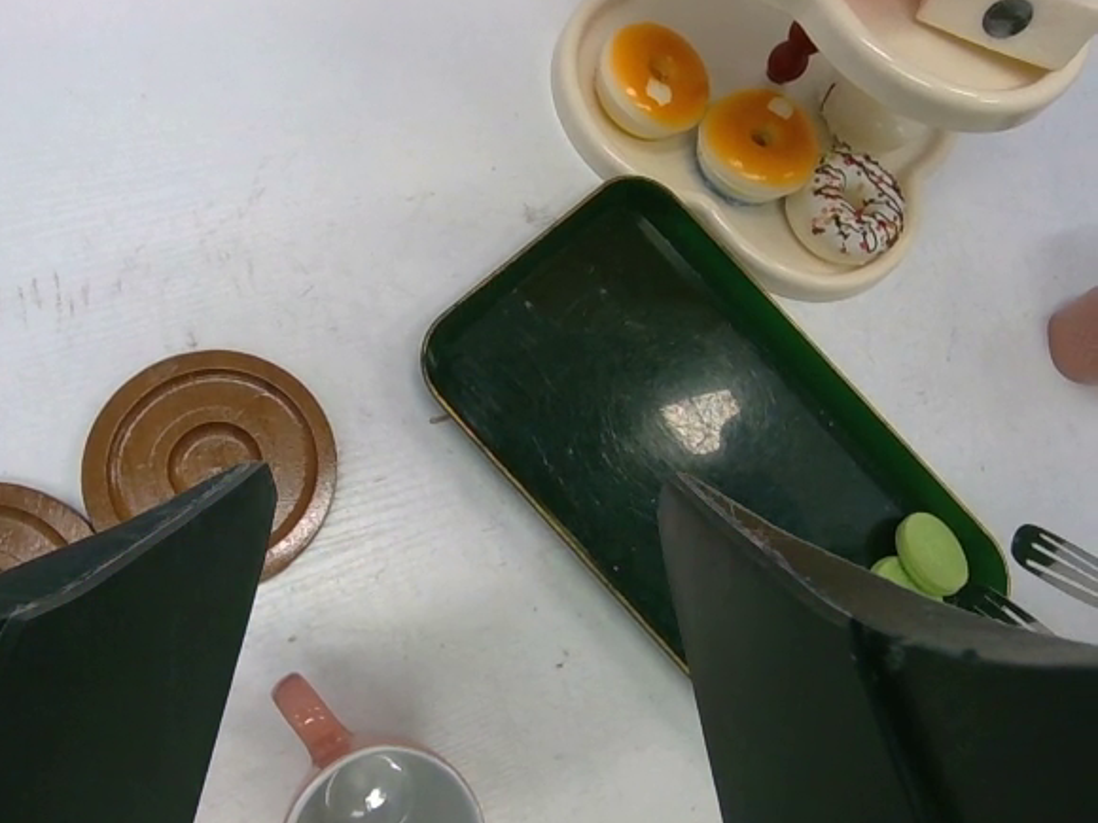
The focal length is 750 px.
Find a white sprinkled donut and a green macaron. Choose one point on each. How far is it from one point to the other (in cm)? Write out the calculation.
White sprinkled donut: pixel (847, 216), depth ~ 42.0 cm
Green macaron: pixel (928, 547), depth ~ 39.6 cm
Offset in the image plane ~ 18.6 cm
Depth offset = 42.0 - 39.6 = 2.4 cm
Straight-line distance = sqrt(offset in the image plane**2 + depth offset**2) = sqrt(18.6**2 + 2.4**2) = 18.8 cm
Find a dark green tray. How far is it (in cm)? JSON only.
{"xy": [619, 358], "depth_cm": 40.0}
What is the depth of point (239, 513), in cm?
13.1
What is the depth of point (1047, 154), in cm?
52.5
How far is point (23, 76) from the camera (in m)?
0.36
